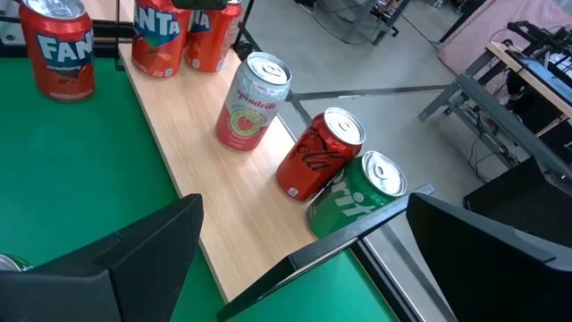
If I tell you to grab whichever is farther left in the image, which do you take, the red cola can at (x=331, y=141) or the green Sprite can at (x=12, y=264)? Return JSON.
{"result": "the green Sprite can"}

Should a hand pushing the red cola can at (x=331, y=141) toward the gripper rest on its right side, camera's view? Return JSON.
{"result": "yes"}

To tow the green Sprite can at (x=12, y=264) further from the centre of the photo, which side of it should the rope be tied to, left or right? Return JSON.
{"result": "left"}

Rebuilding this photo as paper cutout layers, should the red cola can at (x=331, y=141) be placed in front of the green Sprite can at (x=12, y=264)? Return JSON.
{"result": "no"}

